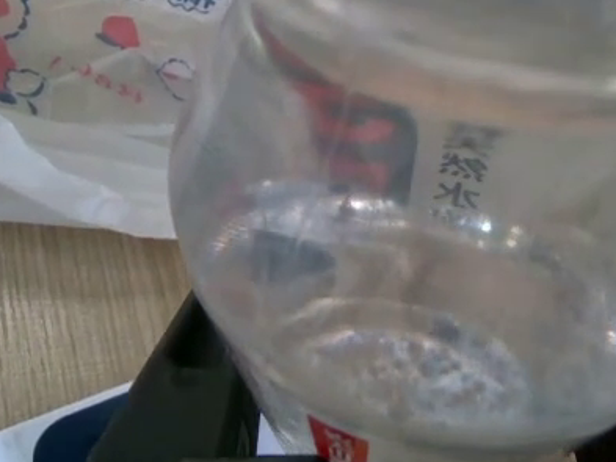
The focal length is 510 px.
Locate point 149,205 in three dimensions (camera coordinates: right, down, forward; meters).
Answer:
(-0.075, -0.012, 0.252)

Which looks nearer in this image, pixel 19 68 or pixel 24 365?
pixel 24 365

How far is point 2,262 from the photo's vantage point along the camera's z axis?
9.46 inches

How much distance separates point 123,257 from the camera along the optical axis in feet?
0.918

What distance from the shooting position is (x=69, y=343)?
0.238 metres

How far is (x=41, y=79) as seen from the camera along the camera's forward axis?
12.04 inches

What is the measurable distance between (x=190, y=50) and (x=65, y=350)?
0.767 feet

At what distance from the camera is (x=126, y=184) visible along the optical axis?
28.6cm

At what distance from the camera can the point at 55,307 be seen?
24.3cm

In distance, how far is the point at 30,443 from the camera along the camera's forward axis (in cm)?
15.1

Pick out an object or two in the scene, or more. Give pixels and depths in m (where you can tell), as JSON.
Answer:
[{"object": "bottle", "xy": [481, 270]}, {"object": "shopping bag", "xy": [25, 97], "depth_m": 0.293}]

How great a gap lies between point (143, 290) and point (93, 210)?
0.060 meters

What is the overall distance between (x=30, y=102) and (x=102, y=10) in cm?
8.6

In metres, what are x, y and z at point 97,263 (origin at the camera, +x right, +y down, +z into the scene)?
(-0.106, 0.017, 0.269)

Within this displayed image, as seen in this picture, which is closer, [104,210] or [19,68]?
[104,210]

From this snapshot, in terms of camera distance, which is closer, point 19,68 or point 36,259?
point 36,259

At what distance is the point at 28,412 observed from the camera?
0.212 m

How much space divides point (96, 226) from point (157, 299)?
59mm
